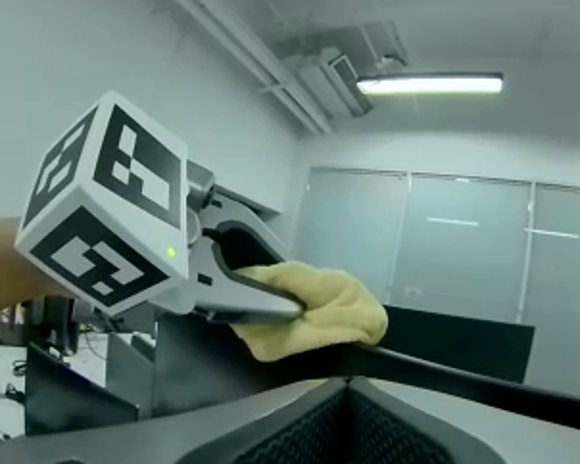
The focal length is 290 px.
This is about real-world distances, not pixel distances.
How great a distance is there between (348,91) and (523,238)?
7.234 ft

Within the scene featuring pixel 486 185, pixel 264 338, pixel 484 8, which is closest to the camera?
pixel 264 338

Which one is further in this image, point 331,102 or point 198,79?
point 331,102

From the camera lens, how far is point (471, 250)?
7.287ft

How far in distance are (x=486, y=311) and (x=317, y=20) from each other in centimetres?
313.8

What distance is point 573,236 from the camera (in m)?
1.719

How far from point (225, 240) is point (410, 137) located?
299.5 centimetres

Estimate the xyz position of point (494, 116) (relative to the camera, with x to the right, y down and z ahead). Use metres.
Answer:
(1.949, -1.172, 2.271)

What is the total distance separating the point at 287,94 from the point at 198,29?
3.275ft

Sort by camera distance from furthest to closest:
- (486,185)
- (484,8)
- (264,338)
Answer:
(486,185) > (484,8) > (264,338)

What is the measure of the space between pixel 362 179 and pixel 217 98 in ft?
5.305

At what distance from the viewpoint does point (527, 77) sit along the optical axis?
82.55 inches

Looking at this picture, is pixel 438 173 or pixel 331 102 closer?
pixel 438 173

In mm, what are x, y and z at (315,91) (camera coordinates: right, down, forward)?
(231, -1495, 2908)

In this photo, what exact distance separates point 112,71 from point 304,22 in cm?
181.7

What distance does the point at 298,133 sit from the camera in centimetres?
349.4

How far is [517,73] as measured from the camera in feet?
7.070

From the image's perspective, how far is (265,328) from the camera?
24.1cm

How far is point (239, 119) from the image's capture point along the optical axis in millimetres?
2766

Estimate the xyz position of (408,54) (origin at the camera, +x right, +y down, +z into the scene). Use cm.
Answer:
(119.0, -194.0, 266.0)

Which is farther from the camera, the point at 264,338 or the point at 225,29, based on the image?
the point at 225,29

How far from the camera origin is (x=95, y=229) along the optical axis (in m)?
0.115

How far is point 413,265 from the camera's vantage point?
2495mm
